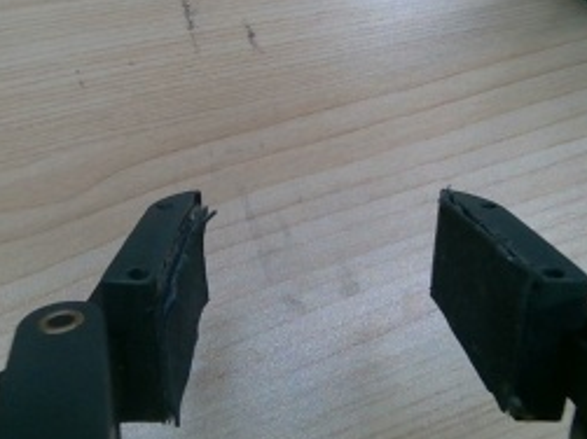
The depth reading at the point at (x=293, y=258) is fifteen centimetres.
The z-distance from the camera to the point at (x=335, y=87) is eighteen centimetres.
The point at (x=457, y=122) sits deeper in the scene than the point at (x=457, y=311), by eight centimetres.
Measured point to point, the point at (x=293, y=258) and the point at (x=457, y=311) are six centimetres apart.
